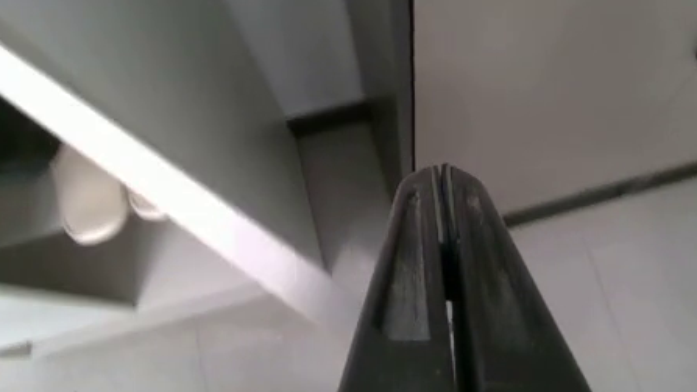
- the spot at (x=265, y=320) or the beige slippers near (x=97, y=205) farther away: the spot at (x=265, y=320)
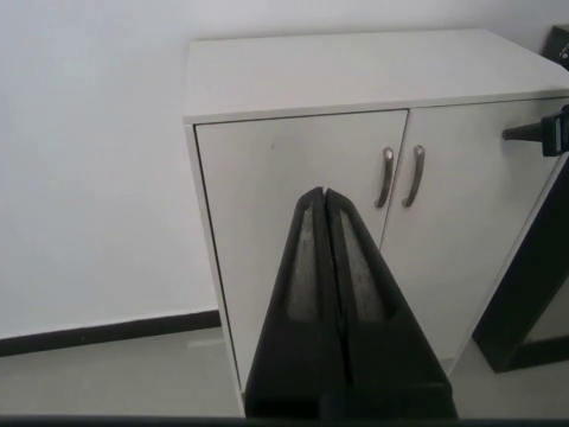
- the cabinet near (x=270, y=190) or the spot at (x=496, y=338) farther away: the spot at (x=496, y=338)
